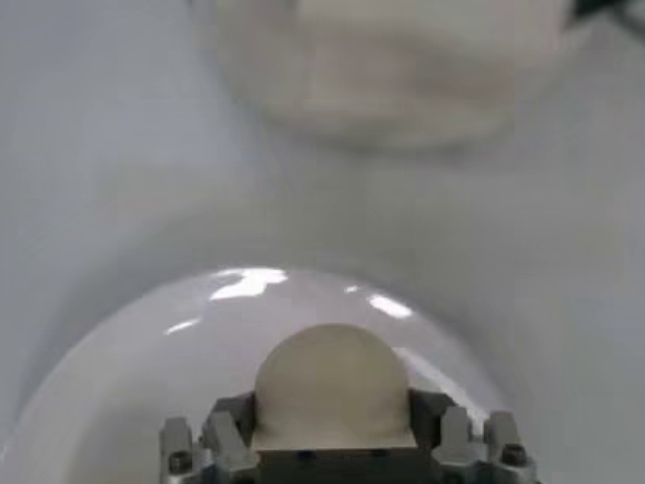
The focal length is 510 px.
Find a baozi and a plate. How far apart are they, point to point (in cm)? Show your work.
Baozi: pixel (331, 385), depth ~ 22.4 cm
Plate: pixel (82, 419), depth ~ 29.4 cm
Gap in the image plane ~ 14.6 cm
Depth gap = 29.4 - 22.4 = 7.0 cm
Total distance = sqrt(gap in the image plane**2 + depth gap**2) = sqrt(14.6**2 + 7.0**2) = 16.2 cm
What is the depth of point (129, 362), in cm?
29.8
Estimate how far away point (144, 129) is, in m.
0.338
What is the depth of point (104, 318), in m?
0.321
